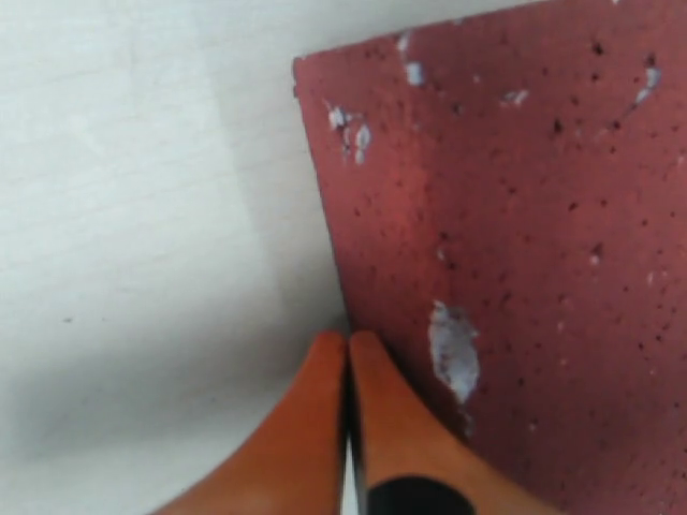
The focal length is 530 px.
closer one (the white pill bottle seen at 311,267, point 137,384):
Not visible
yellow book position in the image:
Not found
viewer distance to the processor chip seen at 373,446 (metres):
Not in this picture
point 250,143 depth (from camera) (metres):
0.116
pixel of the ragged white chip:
455,349
